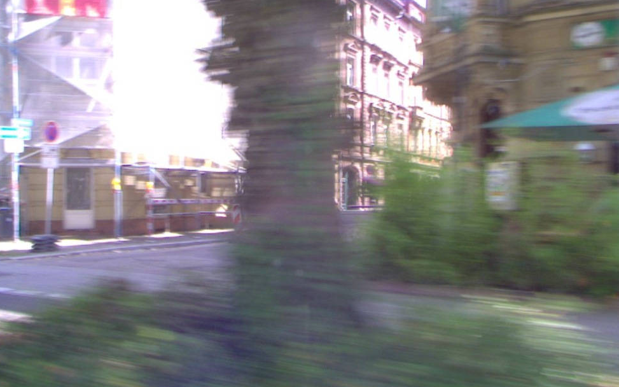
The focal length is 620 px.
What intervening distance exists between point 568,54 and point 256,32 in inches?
475

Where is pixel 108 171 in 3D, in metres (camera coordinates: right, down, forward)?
(-7.31, -0.78, 22.17)

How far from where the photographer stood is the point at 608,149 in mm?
13435

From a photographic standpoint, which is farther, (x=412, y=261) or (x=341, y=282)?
(x=412, y=261)

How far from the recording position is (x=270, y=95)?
10.0 feet

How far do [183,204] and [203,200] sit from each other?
1.12 meters

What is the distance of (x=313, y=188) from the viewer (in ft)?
10.1

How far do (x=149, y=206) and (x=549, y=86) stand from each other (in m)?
16.1

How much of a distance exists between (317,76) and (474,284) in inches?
243

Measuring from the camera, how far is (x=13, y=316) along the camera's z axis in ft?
24.7

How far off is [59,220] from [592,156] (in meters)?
16.9

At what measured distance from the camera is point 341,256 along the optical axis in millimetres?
3101

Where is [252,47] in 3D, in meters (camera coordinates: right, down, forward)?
(-0.29, -0.72, 3.21)

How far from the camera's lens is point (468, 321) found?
739 cm

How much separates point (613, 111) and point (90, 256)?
12440 millimetres

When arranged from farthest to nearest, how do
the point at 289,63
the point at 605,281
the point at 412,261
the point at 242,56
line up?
the point at 412,261 > the point at 605,281 > the point at 242,56 > the point at 289,63

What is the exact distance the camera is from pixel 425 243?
9.16 metres

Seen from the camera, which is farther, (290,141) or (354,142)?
(354,142)

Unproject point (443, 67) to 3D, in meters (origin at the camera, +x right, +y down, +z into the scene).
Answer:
(3.09, -2.83, 14.94)

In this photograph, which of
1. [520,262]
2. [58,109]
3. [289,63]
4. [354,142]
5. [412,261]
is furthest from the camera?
[58,109]

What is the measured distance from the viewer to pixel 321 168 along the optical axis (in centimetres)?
309

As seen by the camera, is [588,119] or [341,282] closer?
[341,282]

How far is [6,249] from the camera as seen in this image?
652 inches
